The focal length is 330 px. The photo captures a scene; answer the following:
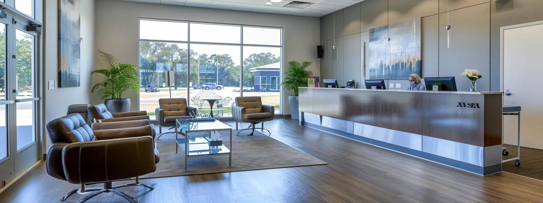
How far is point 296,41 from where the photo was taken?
10.3m

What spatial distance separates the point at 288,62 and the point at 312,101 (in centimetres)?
267

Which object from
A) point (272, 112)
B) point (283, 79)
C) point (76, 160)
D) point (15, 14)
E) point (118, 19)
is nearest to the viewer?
point (76, 160)

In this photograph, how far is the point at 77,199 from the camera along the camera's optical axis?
10.2 feet

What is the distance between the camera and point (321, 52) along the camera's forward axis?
408 inches

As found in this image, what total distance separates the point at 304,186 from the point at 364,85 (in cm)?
559

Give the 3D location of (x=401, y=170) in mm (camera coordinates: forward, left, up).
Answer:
(4172, -1622, -869)

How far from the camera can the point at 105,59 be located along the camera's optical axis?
8.31 meters

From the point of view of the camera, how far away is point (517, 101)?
563 centimetres

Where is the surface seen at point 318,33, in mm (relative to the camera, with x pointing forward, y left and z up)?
(10570, -1491, 2153)

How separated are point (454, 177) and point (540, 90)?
2797 millimetres

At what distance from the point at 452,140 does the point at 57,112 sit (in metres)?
5.57

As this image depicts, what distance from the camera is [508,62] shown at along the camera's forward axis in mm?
5594

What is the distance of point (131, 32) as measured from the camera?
852 centimetres

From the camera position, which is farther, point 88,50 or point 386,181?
point 88,50

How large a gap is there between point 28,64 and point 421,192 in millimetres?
4739

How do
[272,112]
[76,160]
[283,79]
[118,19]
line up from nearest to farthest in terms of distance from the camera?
1. [76,160]
2. [272,112]
3. [118,19]
4. [283,79]

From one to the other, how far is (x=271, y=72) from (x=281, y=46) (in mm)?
852

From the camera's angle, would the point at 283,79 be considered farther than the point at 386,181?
Yes

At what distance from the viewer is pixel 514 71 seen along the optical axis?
5.55 m

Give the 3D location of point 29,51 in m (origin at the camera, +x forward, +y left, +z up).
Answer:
(4.13, 2.99, 0.62)

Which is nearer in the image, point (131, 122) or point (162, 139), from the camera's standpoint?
point (131, 122)

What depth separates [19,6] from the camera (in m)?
3.81
